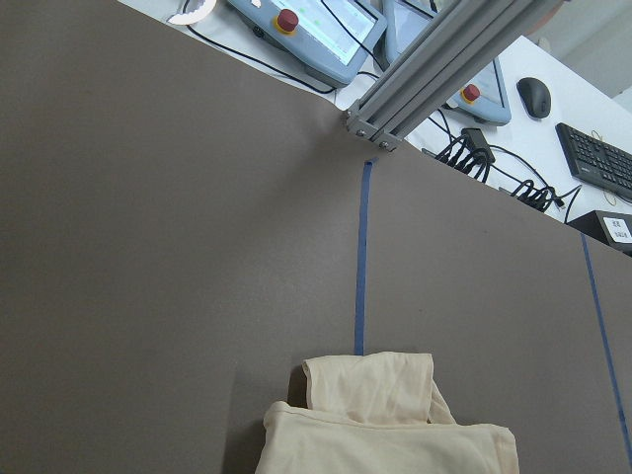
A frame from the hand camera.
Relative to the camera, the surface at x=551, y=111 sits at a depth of 106.0 cm.
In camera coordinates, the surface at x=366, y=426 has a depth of 36.9 cm.
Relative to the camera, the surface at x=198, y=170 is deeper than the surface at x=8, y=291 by 10.8 cm.
